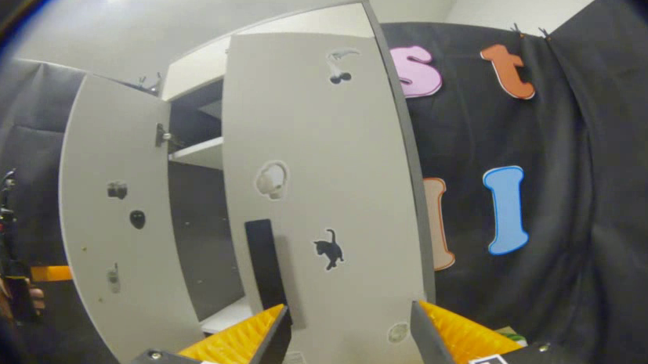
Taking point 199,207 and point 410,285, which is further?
point 199,207

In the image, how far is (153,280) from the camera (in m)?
0.370

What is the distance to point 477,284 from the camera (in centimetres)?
66.1

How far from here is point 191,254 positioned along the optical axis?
51.8 centimetres

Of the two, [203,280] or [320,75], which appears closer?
[320,75]

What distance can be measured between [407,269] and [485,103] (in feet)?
2.303

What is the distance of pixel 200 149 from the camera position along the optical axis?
0.504 meters

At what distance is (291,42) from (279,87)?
0.320 feet

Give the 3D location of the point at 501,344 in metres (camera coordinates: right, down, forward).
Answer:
(0.076, 0.079, 0.066)

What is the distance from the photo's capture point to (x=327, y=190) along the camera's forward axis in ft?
1.007

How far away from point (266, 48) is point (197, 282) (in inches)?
22.56

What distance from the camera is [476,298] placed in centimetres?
65.9

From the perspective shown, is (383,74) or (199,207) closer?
(383,74)

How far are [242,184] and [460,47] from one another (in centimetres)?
90.7

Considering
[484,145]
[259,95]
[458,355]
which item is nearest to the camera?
[458,355]

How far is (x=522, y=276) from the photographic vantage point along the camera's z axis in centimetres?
61.7

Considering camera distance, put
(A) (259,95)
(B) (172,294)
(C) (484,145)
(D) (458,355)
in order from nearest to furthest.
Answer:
(D) (458,355), (A) (259,95), (B) (172,294), (C) (484,145)

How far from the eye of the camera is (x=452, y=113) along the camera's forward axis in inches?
27.28

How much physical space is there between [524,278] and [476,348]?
88.9cm

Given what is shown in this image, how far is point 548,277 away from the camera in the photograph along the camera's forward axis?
581 mm

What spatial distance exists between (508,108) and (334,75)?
2.271 ft

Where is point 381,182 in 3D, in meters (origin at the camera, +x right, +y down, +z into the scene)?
(0.074, -0.001, 0.320)

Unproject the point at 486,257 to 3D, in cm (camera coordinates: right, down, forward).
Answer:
(52.6, 26.9, 66.0)
